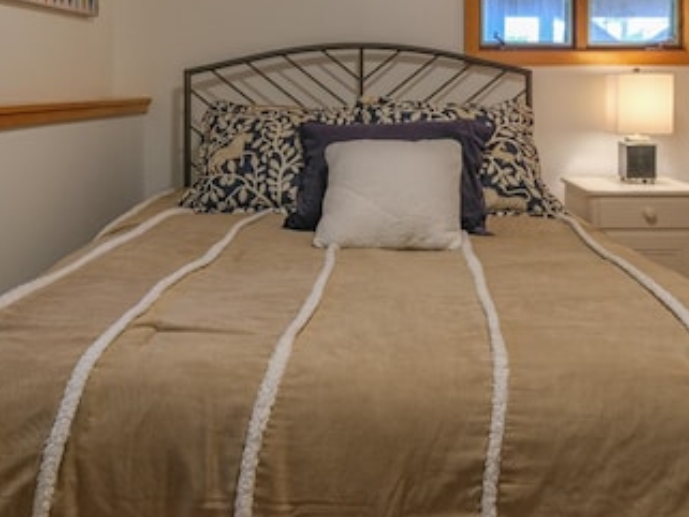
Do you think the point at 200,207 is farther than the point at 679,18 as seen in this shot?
No

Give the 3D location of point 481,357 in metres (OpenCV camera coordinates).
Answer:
(0.22, 0.16, 1.54)

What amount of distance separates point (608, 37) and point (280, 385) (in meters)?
3.06

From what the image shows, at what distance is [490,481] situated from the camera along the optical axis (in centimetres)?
140

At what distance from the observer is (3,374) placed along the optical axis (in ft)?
4.93

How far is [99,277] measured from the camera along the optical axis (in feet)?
6.88

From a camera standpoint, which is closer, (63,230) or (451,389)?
(451,389)

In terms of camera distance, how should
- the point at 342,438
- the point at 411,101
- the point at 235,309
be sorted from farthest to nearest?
the point at 411,101 > the point at 235,309 > the point at 342,438

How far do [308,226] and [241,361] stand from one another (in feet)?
4.47

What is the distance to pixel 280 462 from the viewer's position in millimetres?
1406

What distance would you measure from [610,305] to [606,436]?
466 mm

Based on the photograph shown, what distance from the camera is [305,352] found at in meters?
1.56

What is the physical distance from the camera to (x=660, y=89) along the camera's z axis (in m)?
3.73

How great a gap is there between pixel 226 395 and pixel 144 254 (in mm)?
999

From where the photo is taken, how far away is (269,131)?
3315 mm

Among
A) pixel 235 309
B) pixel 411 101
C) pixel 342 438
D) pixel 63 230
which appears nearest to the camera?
pixel 342 438

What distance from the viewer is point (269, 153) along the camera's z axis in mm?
3248

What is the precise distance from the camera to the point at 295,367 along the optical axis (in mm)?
1503

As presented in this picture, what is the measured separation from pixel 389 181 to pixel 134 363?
1.26 meters

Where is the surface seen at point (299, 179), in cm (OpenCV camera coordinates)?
(-15, -26, 310)

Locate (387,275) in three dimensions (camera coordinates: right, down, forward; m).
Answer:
(0.10, 0.04, 2.16)

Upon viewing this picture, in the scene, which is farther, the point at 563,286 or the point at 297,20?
the point at 297,20

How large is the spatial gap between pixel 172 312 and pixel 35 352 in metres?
0.30
